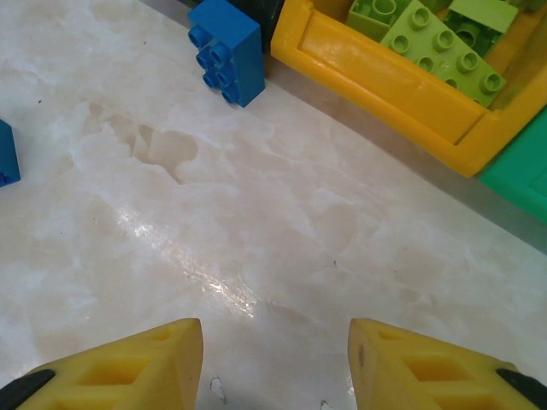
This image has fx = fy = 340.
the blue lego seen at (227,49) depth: 15.8 centimetres
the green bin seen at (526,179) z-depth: 14.1 centimetres
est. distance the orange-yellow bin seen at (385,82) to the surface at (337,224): 7.3 centimetres
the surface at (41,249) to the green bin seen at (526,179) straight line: 23.6 centimetres
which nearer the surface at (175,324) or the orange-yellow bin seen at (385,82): the surface at (175,324)
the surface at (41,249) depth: 17.7 centimetres
